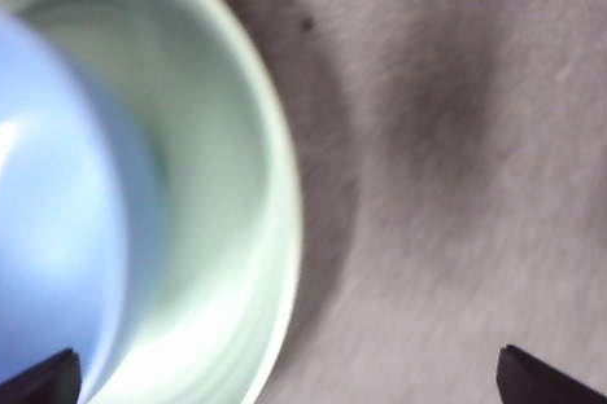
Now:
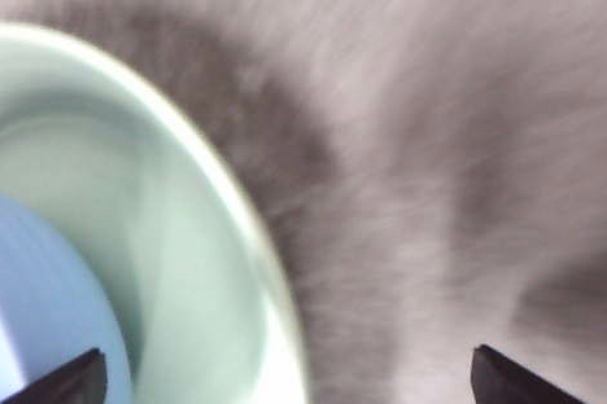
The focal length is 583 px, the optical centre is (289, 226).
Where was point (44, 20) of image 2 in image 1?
out of view
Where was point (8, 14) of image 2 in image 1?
out of view
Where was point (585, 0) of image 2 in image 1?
out of view
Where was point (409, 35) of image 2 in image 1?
out of view
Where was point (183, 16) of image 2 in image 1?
out of view
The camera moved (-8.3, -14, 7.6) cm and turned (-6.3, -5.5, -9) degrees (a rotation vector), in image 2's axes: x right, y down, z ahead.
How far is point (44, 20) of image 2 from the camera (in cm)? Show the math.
In image 1: out of view, so can't triangulate
Estimated depth ≈ 18.8 cm
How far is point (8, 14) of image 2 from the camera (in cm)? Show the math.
In image 1: out of view, so can't triangulate
Estimated depth ≈ 19.5 cm
